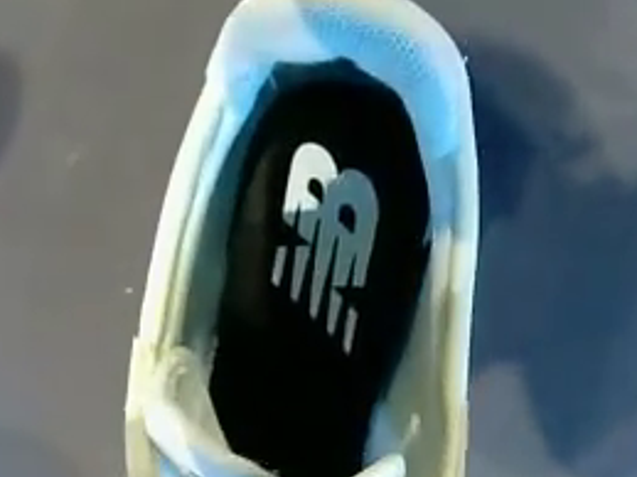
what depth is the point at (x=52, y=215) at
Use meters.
approximately 0.198 m
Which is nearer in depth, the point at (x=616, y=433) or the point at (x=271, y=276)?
the point at (x=271, y=276)
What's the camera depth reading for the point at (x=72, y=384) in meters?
approximately 0.204 m
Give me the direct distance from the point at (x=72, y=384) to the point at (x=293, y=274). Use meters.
approximately 0.125 m
